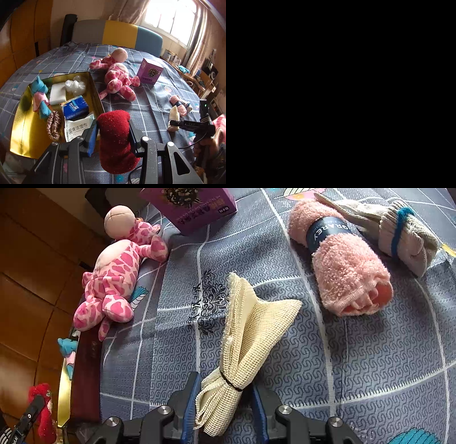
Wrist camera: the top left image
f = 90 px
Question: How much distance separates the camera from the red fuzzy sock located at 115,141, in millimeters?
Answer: It's 88 millimeters away.

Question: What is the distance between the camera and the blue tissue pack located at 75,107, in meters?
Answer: Roughly 0.212 meters from the viewpoint.

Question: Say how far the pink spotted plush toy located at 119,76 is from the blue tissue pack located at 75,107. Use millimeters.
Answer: roughly 167 millimeters

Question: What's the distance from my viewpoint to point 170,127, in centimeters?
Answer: Depth: 23.9 centimeters.

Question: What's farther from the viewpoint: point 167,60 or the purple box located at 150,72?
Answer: Point 167,60 is deeper.

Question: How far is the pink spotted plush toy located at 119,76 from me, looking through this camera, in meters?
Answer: Depth: 0.282 meters.

